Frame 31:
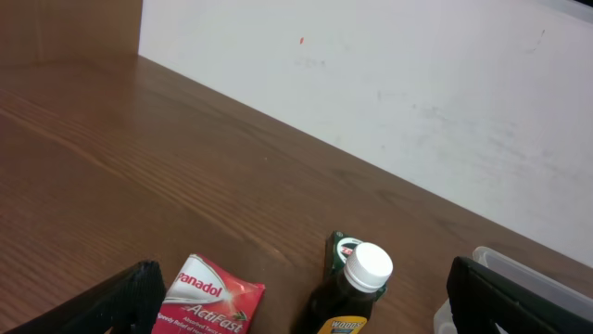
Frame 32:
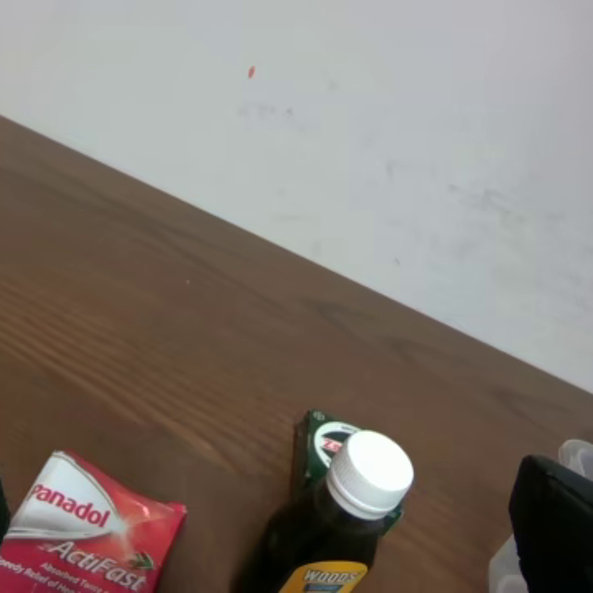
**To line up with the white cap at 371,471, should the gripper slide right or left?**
right

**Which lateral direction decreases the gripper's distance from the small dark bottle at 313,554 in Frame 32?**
right

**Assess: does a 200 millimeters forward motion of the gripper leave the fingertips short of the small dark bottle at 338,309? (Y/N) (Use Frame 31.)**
N

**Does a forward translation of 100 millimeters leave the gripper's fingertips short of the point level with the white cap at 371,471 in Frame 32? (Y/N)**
N

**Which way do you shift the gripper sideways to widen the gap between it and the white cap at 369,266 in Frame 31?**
left

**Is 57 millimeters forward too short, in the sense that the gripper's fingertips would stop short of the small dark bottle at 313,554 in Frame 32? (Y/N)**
Y

